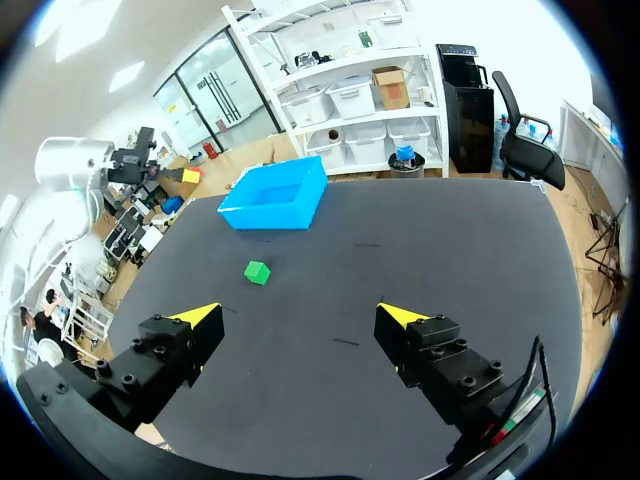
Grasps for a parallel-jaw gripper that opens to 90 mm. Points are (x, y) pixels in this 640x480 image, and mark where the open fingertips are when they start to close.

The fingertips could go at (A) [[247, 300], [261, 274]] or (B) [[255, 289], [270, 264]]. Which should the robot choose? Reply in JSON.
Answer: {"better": "B", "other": "finger_hits_object"}

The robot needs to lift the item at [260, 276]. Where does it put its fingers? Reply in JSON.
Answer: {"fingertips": [[252, 289], [265, 262]]}

